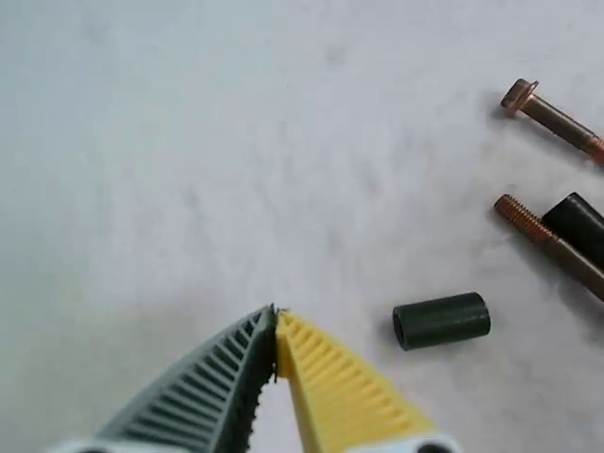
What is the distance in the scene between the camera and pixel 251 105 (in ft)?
0.77

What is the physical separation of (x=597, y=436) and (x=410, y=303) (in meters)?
0.08

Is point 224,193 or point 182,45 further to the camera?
point 182,45

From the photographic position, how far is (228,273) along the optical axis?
0.20 m

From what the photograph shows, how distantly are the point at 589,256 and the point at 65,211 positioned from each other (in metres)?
0.24

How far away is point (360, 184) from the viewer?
210 millimetres

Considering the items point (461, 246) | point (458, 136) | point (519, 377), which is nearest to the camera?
point (519, 377)

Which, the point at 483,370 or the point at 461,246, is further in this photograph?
the point at 461,246

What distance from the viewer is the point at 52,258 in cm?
20.3

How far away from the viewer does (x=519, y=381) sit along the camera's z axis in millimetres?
169

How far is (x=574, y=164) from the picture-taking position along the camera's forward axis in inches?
8.22

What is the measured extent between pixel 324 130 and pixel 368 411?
16.5cm

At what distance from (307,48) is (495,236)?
0.15 meters

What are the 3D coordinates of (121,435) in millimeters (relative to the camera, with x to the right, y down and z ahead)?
(-33, 38, 77)

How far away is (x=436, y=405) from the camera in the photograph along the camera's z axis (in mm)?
167

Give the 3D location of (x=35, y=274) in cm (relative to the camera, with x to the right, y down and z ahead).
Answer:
(-12.5, 2.2, 20.0)

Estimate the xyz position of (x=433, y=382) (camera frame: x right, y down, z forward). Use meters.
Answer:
(0.052, 0.062, 0.171)

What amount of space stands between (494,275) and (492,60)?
0.13m

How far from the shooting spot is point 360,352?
0.18 meters

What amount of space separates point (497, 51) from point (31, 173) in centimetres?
26.2

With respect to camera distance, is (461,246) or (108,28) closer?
(461,246)

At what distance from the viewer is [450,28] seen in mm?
250

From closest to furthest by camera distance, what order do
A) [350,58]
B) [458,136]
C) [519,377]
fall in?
[519,377] → [458,136] → [350,58]
